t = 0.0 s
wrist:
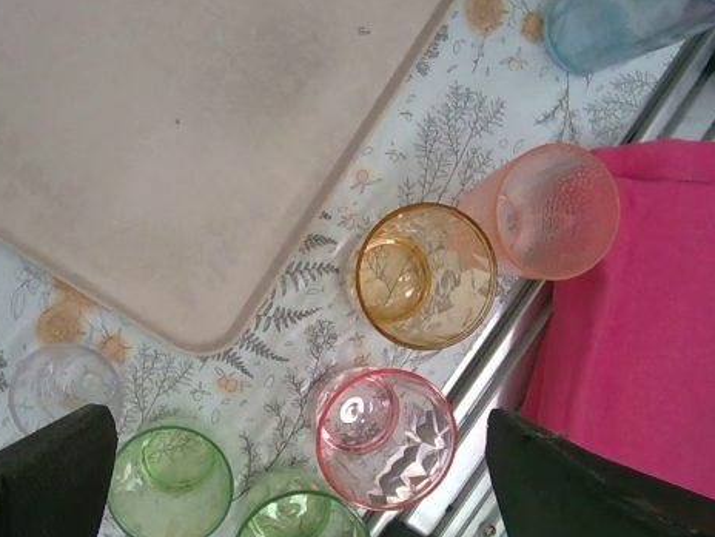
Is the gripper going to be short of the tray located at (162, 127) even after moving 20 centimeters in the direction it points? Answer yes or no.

Yes.

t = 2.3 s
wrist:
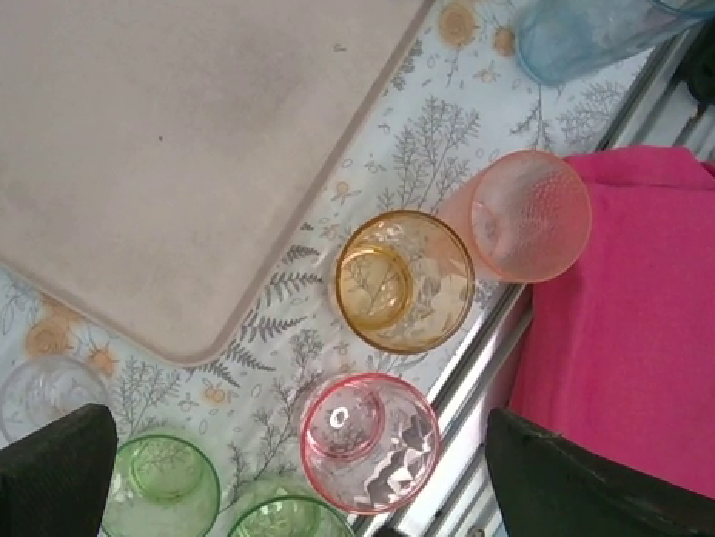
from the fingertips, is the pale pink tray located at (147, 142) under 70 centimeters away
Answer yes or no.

Yes.

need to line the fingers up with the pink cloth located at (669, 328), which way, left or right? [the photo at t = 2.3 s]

Right, as far as I can tell.

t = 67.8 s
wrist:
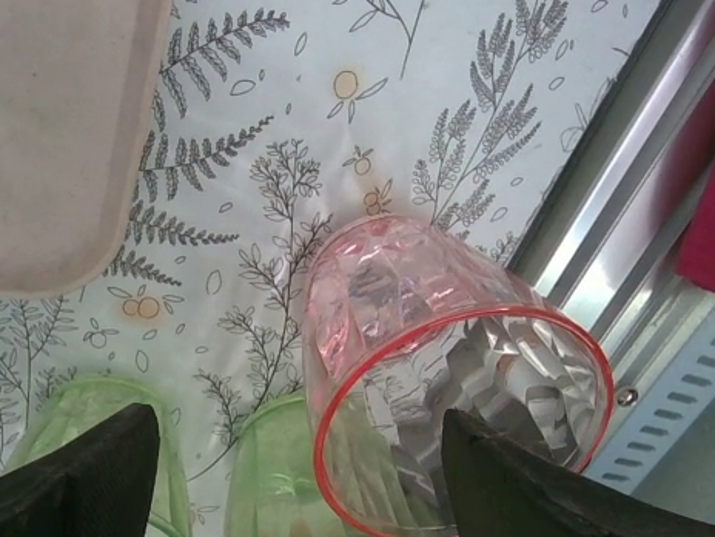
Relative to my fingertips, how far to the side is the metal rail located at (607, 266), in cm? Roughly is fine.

From here, 13 centimeters right.

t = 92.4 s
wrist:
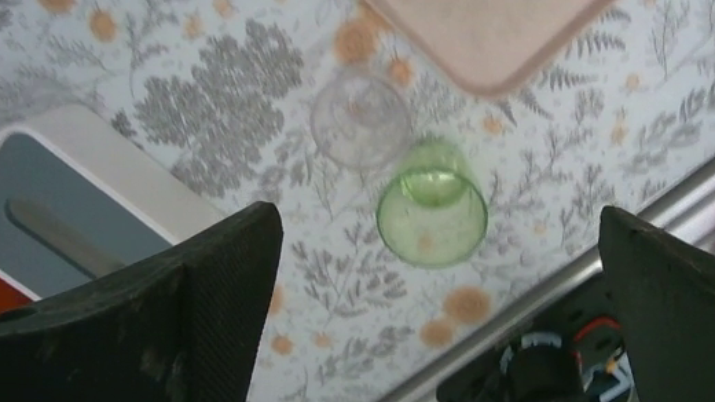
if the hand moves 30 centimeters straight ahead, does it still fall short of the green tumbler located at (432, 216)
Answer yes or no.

No.

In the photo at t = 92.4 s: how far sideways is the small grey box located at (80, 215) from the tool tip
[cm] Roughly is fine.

26 centimeters left, roughly.

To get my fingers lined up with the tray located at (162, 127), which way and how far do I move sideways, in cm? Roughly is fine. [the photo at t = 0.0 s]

9 centimeters left, approximately.

